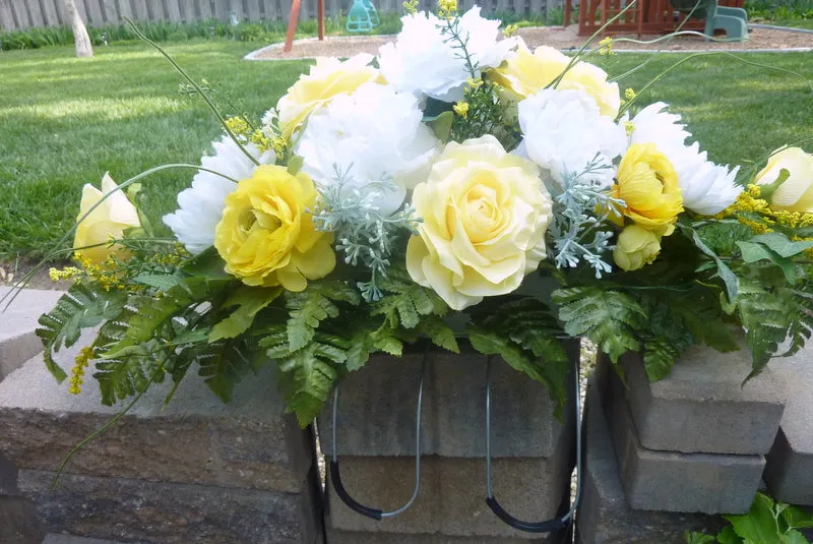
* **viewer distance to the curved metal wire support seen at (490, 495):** 0.782 m
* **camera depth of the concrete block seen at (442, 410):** 0.795 m
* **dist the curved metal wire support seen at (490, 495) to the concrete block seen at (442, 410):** 0.074 m
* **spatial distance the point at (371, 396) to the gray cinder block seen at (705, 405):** 0.248 m
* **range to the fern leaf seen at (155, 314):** 0.738 m
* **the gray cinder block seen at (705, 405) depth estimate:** 0.738 m
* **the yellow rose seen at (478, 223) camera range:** 0.680 m
